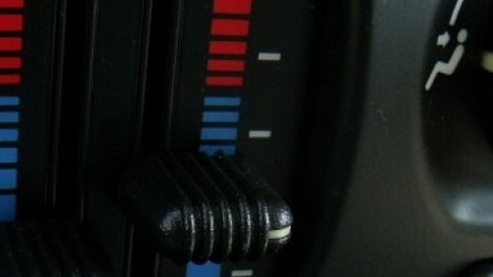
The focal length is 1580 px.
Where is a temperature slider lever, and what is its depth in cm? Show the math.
Location: (203, 207)
Edges: (119, 187), (290, 229)
Apparent size = sqrt((290 - 119)**2 + (229 - 187)**2) = 176 px
Real size ~ 2.2 cm
Distance from the camera = focal length * real size / apparent size = 1580 * 2.2 / 176 = 19.8 cm
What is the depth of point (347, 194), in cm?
21.2
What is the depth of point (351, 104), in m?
0.208
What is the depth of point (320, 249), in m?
0.214
